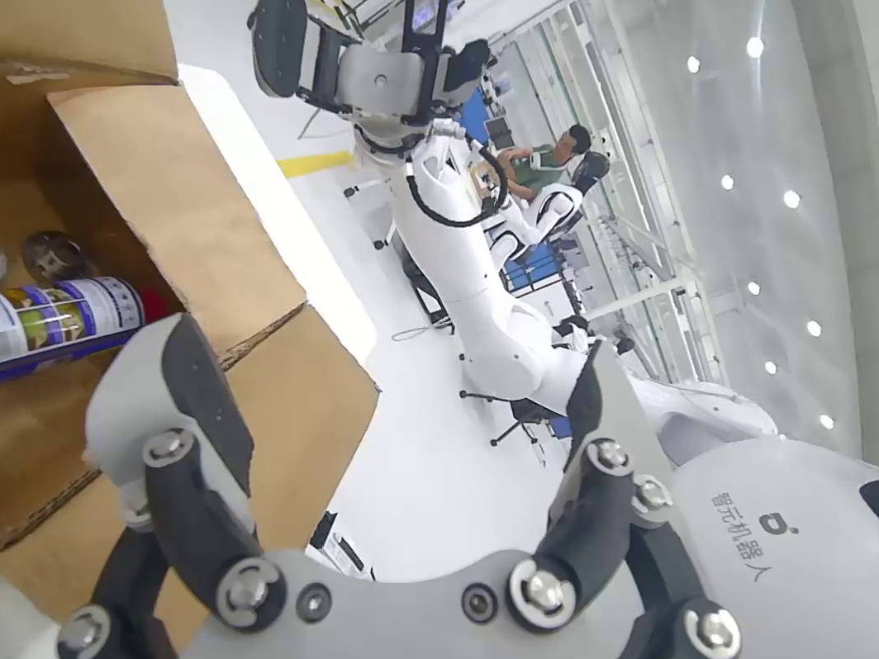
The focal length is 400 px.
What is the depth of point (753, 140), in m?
5.72
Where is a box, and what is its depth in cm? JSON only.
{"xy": [207, 220], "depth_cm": 33.7}
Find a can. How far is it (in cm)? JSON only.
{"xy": [10, 339], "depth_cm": 25.2}
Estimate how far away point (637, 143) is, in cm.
691.4
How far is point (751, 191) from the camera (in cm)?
602.0
